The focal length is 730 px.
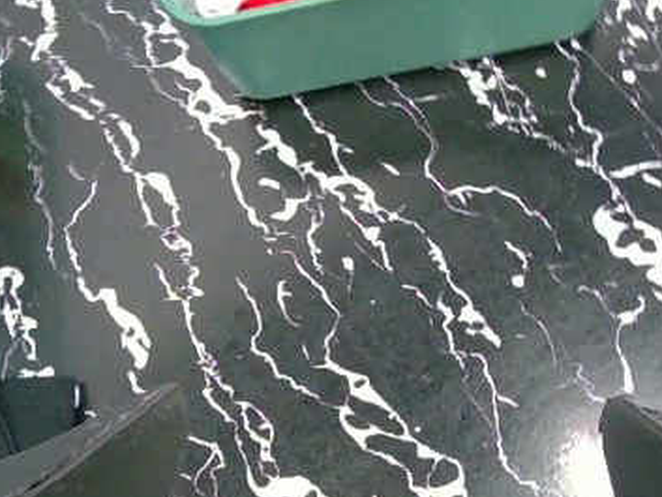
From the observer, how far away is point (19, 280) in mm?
432

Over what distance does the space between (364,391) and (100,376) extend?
0.473 feet

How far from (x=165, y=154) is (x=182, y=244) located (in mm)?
60

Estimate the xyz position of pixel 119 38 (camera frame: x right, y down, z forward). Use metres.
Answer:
(-0.131, -0.131, 0.483)

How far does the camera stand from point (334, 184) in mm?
414

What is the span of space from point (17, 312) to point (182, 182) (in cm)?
11.7

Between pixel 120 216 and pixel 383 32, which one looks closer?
pixel 383 32

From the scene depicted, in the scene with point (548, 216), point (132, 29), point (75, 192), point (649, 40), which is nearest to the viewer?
point (548, 216)

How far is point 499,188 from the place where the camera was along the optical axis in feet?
1.291

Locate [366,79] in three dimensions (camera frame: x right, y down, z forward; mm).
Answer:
(22, -98, 435)

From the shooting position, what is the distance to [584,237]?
1.225 ft

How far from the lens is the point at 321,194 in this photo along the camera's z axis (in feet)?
1.357

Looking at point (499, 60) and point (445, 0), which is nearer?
point (445, 0)

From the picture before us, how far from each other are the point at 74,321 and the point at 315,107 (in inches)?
7.15

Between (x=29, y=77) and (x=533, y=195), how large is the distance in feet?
1.056

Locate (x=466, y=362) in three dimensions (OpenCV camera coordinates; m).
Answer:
(0.068, 0.058, 0.362)

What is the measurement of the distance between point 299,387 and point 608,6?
11.04 inches

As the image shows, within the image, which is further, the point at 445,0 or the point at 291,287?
the point at 291,287

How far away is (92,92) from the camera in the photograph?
1.545ft

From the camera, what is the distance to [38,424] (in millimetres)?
385

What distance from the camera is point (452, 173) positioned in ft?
1.320

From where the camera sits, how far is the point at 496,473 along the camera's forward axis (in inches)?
13.35

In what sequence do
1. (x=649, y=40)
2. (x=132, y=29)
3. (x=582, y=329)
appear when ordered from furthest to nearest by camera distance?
1. (x=132, y=29)
2. (x=649, y=40)
3. (x=582, y=329)
